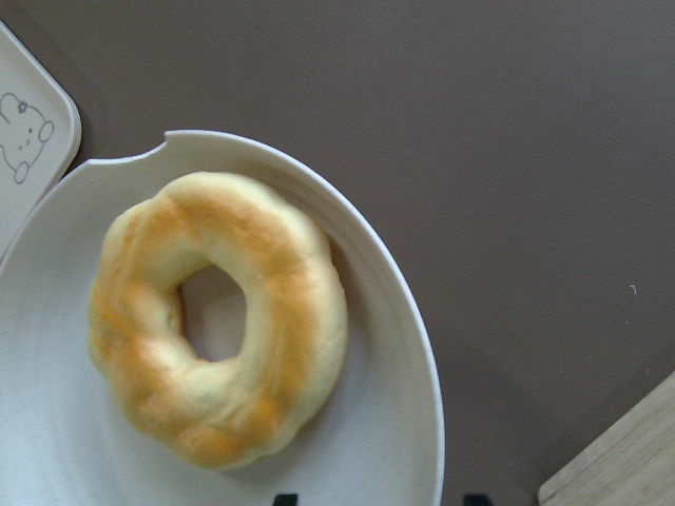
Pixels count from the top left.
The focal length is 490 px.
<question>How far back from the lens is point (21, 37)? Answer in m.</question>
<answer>roughly 0.38 m</answer>
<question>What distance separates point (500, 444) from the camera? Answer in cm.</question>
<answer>roughly 27 cm</answer>
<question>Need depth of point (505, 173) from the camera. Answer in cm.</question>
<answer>roughly 26 cm</answer>
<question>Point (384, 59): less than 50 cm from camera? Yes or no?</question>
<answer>yes</answer>
